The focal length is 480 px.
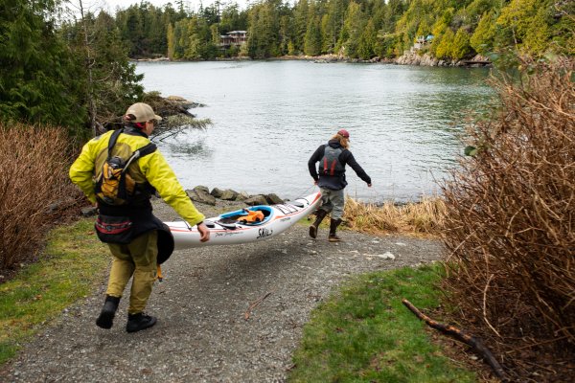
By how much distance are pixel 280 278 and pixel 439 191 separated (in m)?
13.6

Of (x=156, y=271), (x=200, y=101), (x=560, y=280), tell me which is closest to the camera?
(x=560, y=280)

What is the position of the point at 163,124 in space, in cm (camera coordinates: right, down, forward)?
(-908, -487, 3478)

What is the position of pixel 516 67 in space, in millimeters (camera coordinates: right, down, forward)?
(2597, -1410, 5402)

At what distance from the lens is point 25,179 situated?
8.16 m

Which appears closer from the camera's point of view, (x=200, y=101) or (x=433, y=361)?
(x=433, y=361)

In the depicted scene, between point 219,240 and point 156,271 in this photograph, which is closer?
point 156,271

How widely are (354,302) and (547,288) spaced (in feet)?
9.29

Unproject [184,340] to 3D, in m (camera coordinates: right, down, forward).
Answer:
(-1.23, 1.78, 5.67)

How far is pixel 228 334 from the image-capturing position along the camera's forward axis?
5852mm

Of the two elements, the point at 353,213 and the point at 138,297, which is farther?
the point at 353,213

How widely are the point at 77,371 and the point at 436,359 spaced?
12.4ft

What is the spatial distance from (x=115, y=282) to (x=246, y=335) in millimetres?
1683

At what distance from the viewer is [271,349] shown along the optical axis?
5.54 metres

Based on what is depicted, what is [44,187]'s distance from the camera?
901 cm

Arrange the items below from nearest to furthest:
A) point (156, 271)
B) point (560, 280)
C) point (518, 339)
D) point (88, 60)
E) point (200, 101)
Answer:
point (560, 280) → point (518, 339) → point (156, 271) → point (88, 60) → point (200, 101)

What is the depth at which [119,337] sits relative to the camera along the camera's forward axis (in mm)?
5672

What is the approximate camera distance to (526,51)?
18.0 feet

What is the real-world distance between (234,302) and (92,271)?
2830 millimetres

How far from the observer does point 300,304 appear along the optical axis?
22.0 feet

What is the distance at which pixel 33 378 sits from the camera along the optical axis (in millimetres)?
4898

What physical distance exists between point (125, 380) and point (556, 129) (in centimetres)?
474

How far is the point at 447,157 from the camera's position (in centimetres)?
2648
